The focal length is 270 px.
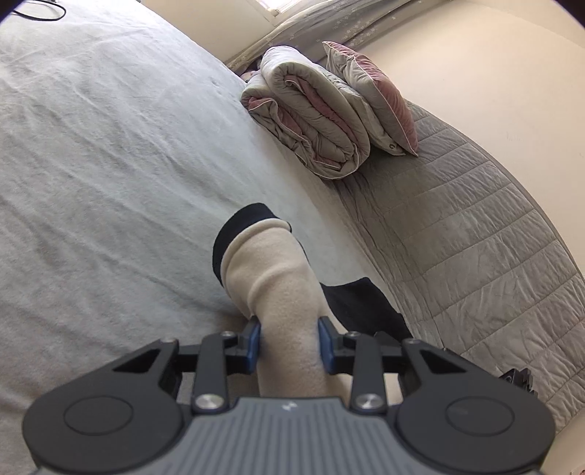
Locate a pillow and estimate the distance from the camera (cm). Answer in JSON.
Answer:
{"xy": [377, 95], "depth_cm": 78.1}

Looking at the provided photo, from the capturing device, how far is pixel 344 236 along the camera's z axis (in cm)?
71.7

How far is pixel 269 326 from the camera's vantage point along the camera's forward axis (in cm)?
13.6

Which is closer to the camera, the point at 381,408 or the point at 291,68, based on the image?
the point at 381,408

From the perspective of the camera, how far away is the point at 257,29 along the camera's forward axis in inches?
61.70

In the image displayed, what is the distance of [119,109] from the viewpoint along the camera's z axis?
24.8 centimetres

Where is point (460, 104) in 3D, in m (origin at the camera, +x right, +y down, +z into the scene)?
(0.862, -0.769, 1.011)

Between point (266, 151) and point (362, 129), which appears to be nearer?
point (266, 151)

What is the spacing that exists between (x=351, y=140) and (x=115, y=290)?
0.95m

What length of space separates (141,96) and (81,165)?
8.46 inches

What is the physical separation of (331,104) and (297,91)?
0.418 feet

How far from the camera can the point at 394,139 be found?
3.198ft

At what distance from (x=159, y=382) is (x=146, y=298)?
0.12 meters

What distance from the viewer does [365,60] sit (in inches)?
33.91

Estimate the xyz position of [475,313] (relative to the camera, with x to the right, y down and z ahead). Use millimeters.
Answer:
(526, 156, 628)

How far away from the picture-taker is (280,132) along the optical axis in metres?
0.83

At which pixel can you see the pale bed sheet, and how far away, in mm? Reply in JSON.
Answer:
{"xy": [110, 164], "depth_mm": 206}

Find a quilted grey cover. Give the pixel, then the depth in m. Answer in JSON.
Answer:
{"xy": [475, 238], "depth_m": 0.725}

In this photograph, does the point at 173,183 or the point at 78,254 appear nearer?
the point at 78,254

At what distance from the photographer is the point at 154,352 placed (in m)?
0.09
